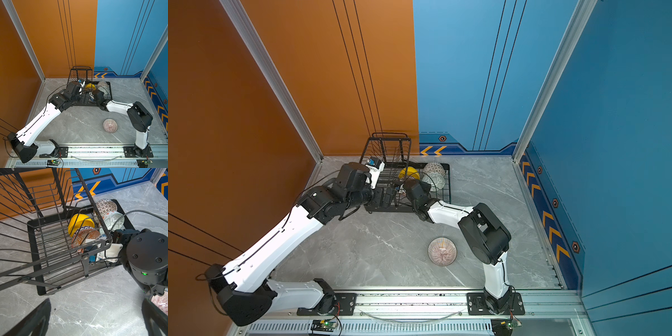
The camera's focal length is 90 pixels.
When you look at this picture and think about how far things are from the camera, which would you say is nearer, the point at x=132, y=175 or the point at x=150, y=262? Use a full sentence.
In the depth comparison of the point at x=132, y=175 and the point at x=150, y=262, the closer one is the point at x=150, y=262.
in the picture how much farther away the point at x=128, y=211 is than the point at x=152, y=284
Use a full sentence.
Compared with the point at x=152, y=284, the point at x=128, y=211 is farther from the lens by 35.0 centimetres.
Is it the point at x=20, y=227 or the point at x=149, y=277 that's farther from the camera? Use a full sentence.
Of the point at x=20, y=227 and the point at x=149, y=277, the one farther from the camera is the point at x=20, y=227.
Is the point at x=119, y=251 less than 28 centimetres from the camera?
yep
